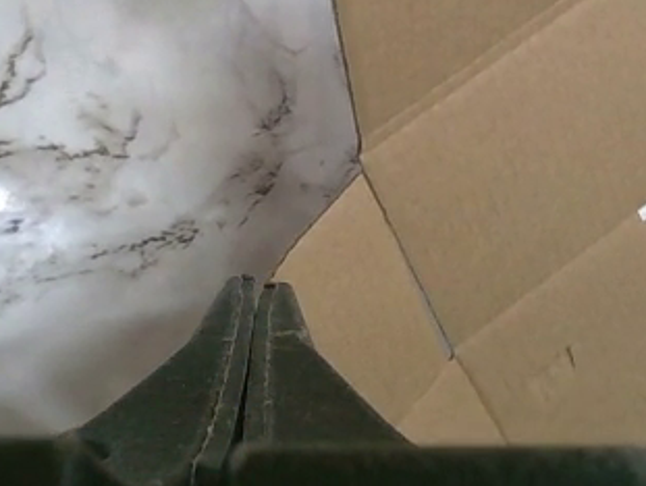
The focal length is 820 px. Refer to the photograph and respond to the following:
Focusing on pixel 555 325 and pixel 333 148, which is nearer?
pixel 555 325

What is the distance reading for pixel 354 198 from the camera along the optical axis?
17.5cm

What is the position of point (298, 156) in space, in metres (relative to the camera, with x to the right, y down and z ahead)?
(-0.007, -0.025, 0.234)

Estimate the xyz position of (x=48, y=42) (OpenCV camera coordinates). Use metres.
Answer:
(-0.062, -0.046, 0.180)

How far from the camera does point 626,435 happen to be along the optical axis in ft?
0.746

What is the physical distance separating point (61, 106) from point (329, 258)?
0.229 ft

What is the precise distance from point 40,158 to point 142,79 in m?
0.035

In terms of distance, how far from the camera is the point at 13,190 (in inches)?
6.73

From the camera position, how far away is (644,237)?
212mm

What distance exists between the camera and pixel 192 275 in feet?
0.664

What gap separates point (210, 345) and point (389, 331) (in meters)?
0.087

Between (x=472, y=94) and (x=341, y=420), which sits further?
(x=472, y=94)

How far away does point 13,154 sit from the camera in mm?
172

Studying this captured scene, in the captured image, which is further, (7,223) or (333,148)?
(333,148)

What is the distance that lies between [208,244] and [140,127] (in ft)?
0.112

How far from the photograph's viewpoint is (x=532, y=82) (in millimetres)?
181

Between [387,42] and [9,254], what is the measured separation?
0.090 metres

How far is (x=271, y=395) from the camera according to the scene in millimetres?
92

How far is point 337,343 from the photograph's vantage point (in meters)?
0.182

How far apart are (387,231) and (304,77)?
0.076 meters

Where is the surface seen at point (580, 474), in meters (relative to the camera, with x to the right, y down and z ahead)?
(0.010, 0.009, 0.034)

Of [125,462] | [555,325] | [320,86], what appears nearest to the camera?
[125,462]

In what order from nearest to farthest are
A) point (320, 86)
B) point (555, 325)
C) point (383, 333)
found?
point (383, 333)
point (555, 325)
point (320, 86)
